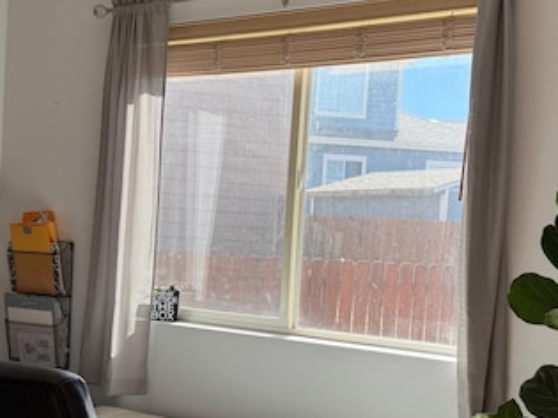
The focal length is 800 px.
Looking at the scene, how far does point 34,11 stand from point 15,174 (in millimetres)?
709

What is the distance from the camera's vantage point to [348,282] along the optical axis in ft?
9.15

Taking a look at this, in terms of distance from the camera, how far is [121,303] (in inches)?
118

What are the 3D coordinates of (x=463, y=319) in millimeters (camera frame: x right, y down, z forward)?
(552, 334, 2421)

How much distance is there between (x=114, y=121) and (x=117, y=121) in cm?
2

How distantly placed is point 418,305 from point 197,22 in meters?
1.35

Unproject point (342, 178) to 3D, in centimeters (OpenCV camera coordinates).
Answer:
(22, -11, 283)

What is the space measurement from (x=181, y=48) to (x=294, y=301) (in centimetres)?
108

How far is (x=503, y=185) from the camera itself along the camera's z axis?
243cm

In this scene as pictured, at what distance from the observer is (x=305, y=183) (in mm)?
2897

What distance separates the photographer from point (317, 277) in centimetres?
285

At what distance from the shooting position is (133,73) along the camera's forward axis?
10.2 feet

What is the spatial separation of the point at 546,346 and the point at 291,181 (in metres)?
1.05

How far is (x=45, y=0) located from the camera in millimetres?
3470

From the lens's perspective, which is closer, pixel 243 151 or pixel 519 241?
pixel 519 241

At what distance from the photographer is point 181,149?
3.17 meters

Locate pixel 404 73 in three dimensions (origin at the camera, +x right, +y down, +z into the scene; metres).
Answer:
(0.42, -0.45, 2.76)

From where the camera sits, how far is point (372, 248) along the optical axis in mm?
2760

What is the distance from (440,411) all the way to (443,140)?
875 millimetres

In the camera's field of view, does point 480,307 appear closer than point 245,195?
Yes

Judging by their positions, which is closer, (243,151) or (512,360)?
(512,360)
